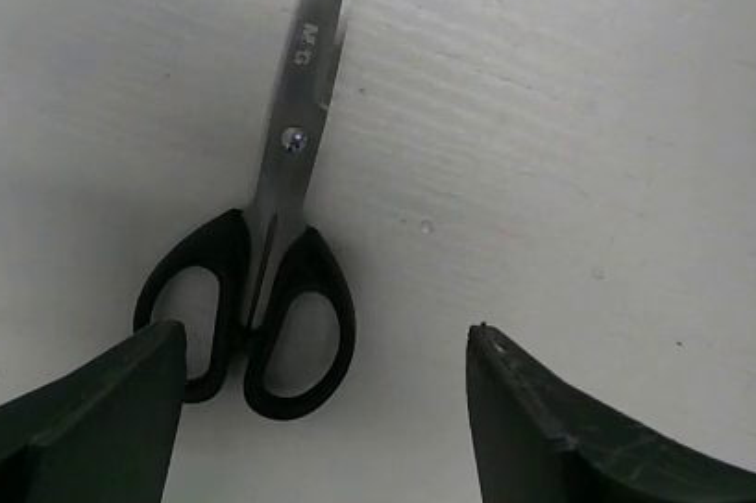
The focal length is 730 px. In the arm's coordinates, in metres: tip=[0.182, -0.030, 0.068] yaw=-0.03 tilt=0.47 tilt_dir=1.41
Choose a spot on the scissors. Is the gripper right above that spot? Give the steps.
Scissors: pixel (265, 256)
Going straight down, the gripper lands at: (316, 232)
Gap right in the image ~ -0.015 m
Gap up in the image ~ -0.006 m
Image right, in the arm's axes = (cos(yaw), sin(yaw)) = (cos(-0.03), sin(-0.03)) = (1.000, -0.030)
Image up, in the arm's axes = (-sin(yaw), cos(yaw)) = (0.030, 1.000)
Move = gap right * image right + gap up * image up = -0.015 * (1.000, -0.030) + (-0.006) * (0.030, 1.000) = (-0.015, -0.006) m
Goal = tip + move = (0.182, -0.030) + (-0.015, -0.006) = (0.167, -0.036) m
Length of the move = sqrt((-0.015)**2 + (-0.006)**2) = 0.016 m
Lined up (within 0.02 m)? 0.016 < 0.02, so yes
